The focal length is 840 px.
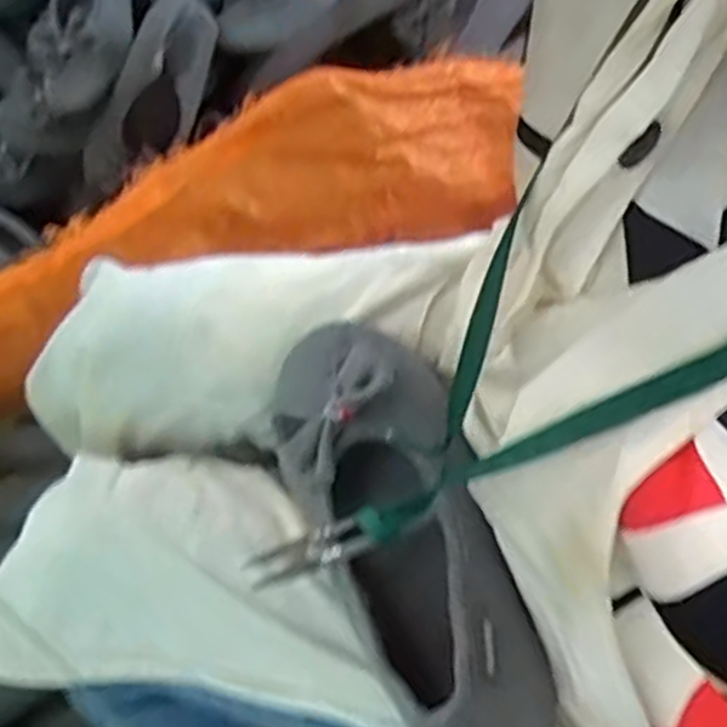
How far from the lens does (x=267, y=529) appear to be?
1.525 feet

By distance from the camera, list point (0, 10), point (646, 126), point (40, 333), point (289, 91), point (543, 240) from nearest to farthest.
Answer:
point (646, 126) → point (543, 240) → point (289, 91) → point (40, 333) → point (0, 10)

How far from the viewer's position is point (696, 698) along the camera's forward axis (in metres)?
0.34

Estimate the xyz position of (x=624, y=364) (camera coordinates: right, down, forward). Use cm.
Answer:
(7.5, 0.0, 25.1)

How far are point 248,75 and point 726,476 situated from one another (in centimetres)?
76.0

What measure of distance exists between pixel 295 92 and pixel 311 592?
0.45 m

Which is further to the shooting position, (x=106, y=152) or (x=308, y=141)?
(x=106, y=152)

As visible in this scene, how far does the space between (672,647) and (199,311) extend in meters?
0.32

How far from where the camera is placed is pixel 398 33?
2.941 feet

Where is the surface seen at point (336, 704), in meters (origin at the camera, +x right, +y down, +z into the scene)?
(-0.014, 0.172, 0.432)

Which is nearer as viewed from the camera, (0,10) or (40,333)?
(40,333)

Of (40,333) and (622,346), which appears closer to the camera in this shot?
(622,346)

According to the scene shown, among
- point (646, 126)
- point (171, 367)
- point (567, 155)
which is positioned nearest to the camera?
point (646, 126)

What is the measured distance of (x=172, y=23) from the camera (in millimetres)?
785

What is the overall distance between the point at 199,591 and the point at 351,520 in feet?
0.31

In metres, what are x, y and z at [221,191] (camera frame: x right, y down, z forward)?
(-0.128, -0.155, 0.747)

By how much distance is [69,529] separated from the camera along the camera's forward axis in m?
0.46

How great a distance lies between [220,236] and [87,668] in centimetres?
43.7

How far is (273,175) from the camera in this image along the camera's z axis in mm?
744

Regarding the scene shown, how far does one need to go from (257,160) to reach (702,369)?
1.873 ft

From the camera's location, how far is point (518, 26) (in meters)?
0.87

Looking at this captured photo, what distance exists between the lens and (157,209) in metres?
0.74

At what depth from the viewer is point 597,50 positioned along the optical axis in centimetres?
25.1
